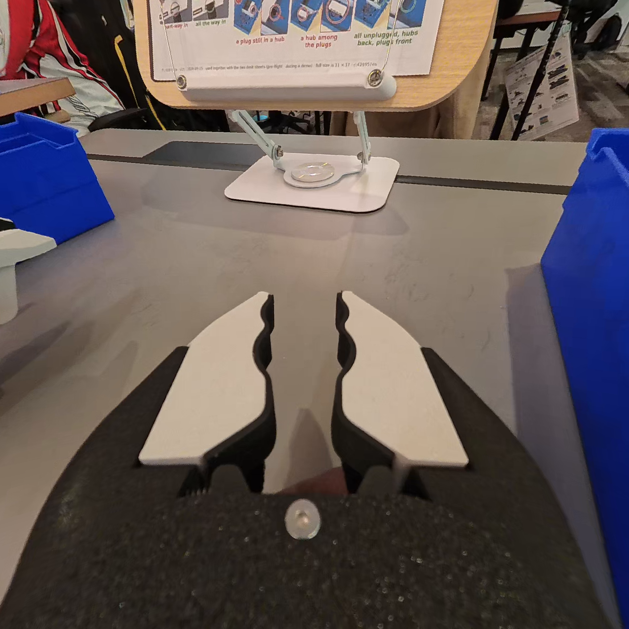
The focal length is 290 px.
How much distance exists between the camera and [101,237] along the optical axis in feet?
1.179

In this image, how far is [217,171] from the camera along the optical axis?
1.563 feet

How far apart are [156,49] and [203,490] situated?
1.380 ft

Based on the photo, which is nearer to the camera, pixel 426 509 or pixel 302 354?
pixel 426 509

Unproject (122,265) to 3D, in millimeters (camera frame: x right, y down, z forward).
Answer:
(-210, -52, 314)

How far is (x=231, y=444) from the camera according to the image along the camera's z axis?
64 millimetres

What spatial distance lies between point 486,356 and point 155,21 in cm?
44.3

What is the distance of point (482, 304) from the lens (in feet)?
0.798

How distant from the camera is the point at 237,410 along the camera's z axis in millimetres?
72

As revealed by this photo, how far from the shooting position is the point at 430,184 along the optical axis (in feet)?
1.295

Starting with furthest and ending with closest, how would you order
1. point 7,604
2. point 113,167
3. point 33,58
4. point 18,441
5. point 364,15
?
point 33,58, point 113,167, point 364,15, point 18,441, point 7,604

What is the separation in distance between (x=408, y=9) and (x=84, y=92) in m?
1.304

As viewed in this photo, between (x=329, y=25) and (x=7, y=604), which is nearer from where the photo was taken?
(x=7, y=604)

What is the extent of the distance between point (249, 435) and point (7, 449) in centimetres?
22.4

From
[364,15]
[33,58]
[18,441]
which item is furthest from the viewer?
[33,58]

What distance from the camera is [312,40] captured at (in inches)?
10.28

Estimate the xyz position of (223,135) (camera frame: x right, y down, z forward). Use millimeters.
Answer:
(-190, -369, 607)

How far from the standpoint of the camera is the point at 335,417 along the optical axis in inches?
2.90

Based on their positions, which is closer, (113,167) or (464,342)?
(464,342)

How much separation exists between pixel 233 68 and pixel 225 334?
0.314 m

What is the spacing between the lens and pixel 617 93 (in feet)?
9.775

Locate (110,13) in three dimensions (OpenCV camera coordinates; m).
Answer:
(-0.755, -1.105, 1.074)

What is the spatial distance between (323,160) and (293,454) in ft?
1.417
